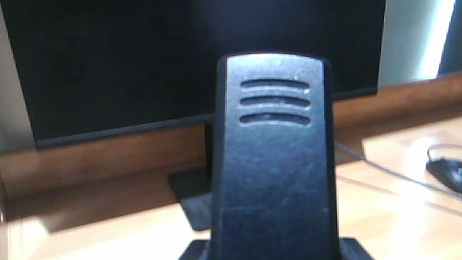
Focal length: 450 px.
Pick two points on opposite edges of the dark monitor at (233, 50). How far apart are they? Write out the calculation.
Actual size ≈ 54.0 cm
Opposite edges: (13, 50), (379, 50)
Size in the image = 379 - 13 = 366 px
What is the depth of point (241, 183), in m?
0.103
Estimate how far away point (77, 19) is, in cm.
55.2
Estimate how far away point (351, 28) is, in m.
0.728
